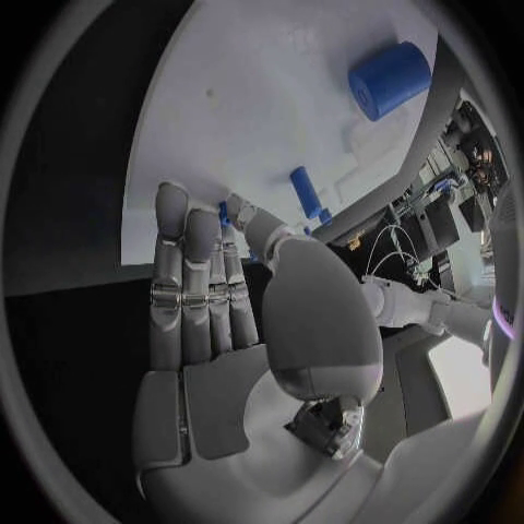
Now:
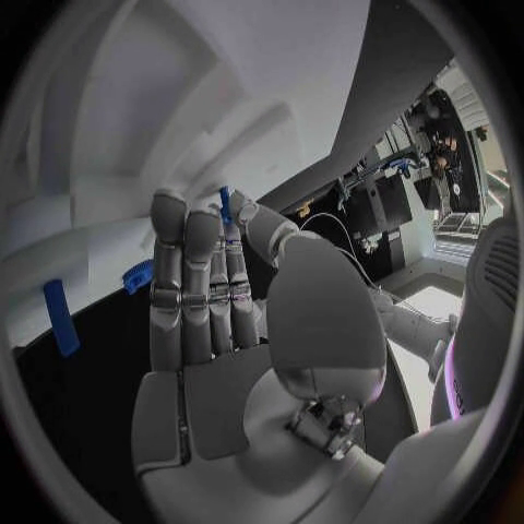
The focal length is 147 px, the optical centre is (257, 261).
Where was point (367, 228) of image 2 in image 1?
[418, 252]
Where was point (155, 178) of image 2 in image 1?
[356, 155]
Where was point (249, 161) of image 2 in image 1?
[375, 165]
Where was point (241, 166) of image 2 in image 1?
[372, 167]
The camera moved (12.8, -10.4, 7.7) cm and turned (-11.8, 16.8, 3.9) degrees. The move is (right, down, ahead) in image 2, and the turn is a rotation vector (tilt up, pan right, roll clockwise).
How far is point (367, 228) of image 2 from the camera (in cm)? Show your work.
Same point in image 1: (418, 252)
Lens distortion: too large to triangulate
Depth by eye ≈ 94.8 cm
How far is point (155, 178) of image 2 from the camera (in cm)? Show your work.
Same point in image 1: (356, 155)
Lens distortion: too large to triangulate
Depth by eye ≈ 6.5 cm
